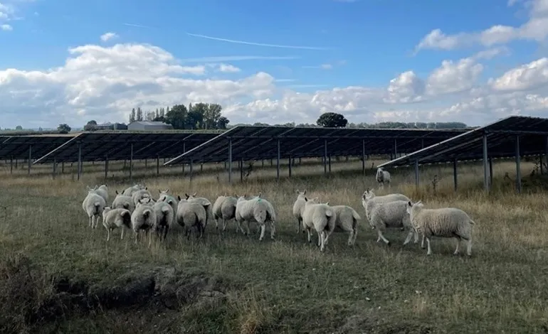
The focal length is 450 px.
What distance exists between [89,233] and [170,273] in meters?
4.83

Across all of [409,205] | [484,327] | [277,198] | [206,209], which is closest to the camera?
[484,327]

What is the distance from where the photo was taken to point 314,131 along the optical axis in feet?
94.6

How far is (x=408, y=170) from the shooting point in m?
36.5

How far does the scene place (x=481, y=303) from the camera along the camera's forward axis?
6395 millimetres

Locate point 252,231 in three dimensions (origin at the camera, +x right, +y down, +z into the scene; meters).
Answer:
(-0.64, 1.91, 13.27)

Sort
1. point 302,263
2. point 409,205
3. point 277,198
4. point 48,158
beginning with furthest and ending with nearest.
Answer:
point 48,158, point 277,198, point 409,205, point 302,263

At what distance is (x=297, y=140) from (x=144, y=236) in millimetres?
21844

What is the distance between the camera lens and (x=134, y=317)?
7906 millimetres

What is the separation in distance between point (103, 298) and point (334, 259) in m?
4.56

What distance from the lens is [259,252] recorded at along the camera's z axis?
394 inches

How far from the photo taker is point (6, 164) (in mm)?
57188

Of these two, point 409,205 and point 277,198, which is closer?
point 409,205

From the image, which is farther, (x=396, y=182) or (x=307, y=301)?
(x=396, y=182)

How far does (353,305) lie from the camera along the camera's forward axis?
657 centimetres

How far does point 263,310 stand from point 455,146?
52.1ft

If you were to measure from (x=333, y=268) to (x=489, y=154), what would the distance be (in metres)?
19.7

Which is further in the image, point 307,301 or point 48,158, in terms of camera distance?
point 48,158

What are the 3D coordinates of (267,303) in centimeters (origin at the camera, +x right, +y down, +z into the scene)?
(-9, 212, 694)

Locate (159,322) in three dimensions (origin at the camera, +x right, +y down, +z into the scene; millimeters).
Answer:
(-1931, 2629, 7559)

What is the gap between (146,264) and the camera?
9.20m

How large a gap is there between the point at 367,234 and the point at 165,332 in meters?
6.66

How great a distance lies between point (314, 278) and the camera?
7.93 m
